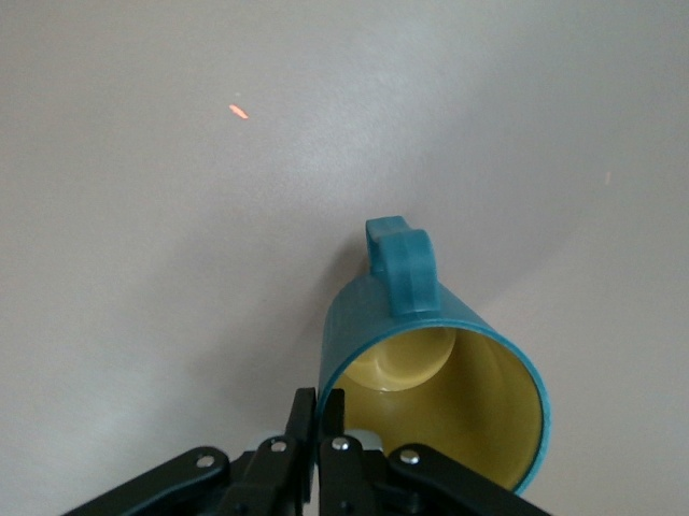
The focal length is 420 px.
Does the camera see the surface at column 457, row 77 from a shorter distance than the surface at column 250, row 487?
Nope

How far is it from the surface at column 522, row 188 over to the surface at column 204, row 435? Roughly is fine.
25 centimetres

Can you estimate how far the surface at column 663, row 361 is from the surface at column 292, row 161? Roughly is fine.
28 centimetres

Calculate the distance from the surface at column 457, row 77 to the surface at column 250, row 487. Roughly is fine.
23 centimetres

